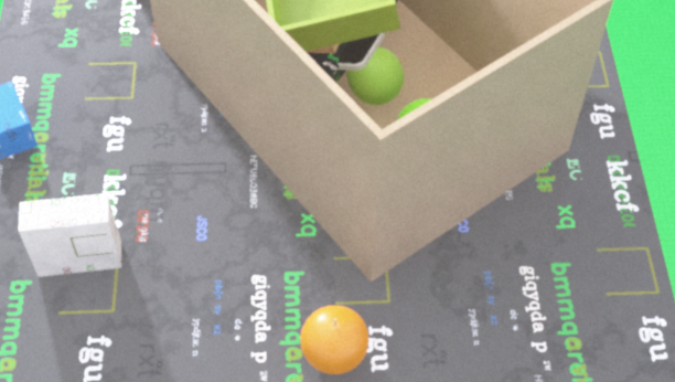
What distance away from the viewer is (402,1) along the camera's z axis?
122.9 cm

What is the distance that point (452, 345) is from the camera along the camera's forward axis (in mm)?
987

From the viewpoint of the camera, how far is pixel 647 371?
0.973 metres

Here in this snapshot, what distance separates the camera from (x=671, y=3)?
2.333 metres

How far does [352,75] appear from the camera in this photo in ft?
3.646

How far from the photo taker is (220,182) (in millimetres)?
1088

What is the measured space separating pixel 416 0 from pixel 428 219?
0.306 m

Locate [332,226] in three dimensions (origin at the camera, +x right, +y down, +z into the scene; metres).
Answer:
(-0.005, 0.034, 1.034)

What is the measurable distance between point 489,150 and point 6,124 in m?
0.477

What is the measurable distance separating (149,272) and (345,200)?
0.675ft

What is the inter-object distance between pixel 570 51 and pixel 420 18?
0.291m

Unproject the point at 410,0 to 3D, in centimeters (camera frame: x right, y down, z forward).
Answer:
(8.2, -21.3, 121.1)

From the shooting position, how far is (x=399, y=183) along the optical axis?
919 millimetres

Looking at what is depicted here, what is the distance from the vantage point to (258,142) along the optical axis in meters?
1.088

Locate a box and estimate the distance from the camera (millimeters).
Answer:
(71, 234), 974 millimeters
